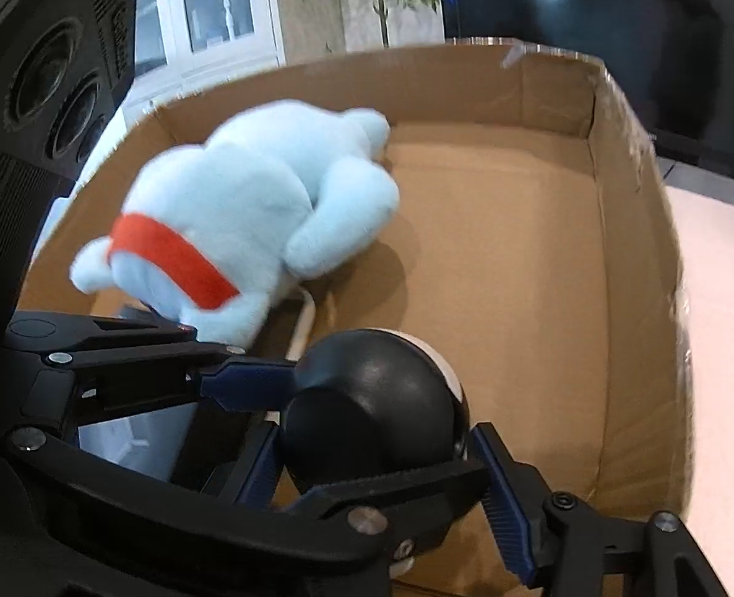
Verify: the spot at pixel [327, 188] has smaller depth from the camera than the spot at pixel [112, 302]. yep
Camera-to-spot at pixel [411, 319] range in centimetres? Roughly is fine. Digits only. 22
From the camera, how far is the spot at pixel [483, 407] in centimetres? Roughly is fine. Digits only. 19
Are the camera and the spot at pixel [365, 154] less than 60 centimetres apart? yep
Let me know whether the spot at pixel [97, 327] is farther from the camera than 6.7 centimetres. yep
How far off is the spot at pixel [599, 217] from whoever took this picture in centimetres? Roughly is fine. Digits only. 23
